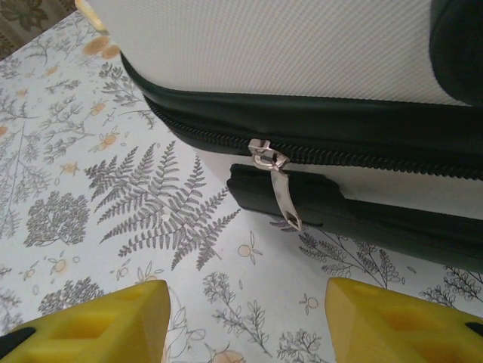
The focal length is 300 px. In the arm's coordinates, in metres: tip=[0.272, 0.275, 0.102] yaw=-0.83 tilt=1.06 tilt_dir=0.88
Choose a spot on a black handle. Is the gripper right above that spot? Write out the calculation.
Black handle: at (348, 215)
Where the gripper would land: (283, 331)
Error right in the image ~ 0.038 m
Error up in the image ~ 0.029 m
Image right, in the arm's axes = (cos(yaw), sin(yaw)) = (cos(-0.83), sin(-0.83)) = (0.675, -0.738)
Image up, in the arm's axes = (-sin(yaw), cos(yaw)) = (0.738, 0.675)
Move = error right * image right + error up * image up = 0.038 * (0.675, -0.738) + 0.029 * (0.738, 0.675) = (0.047, -0.008) m
Target = tip + move = (0.272, 0.275) + (0.047, -0.008) = (0.319, 0.267) m
Distance to move = sqrt(0.047**2 + (-0.008)**2) = 0.048 m
Lined up (within 0.02 m)? 0.048 >= 0.02, so no
